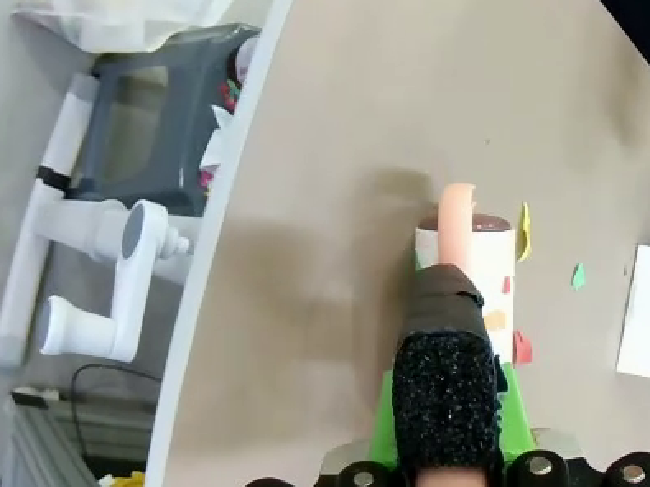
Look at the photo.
<question>Which of the spot at pixel 139,41 and the spot at pixel 433,145 is at the front, depth-wise?</question>
<answer>the spot at pixel 433,145</answer>
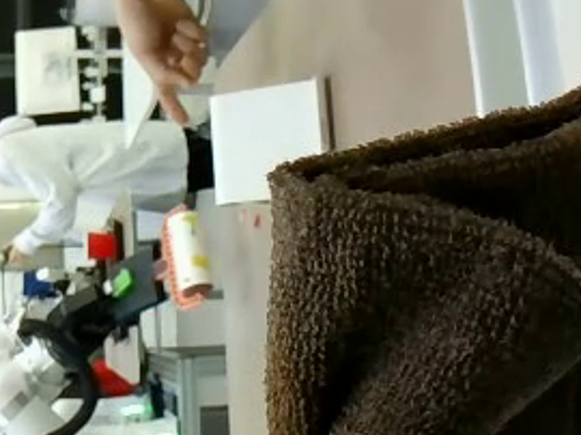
<question>Which of the spot at pixel 308,274 and the spot at pixel 468,97 is at the front, depth-wise?</question>
<answer>the spot at pixel 308,274</answer>
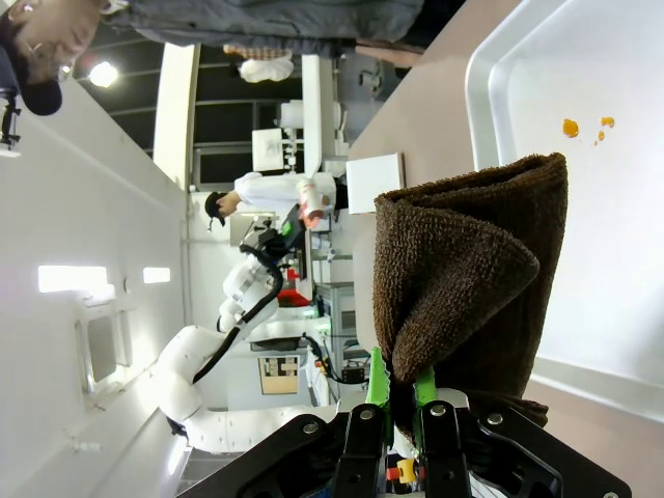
<question>Which of the spot at pixel 399,231 and the spot at pixel 618,202 is at the front, depth-wise?</question>
<answer>the spot at pixel 399,231</answer>
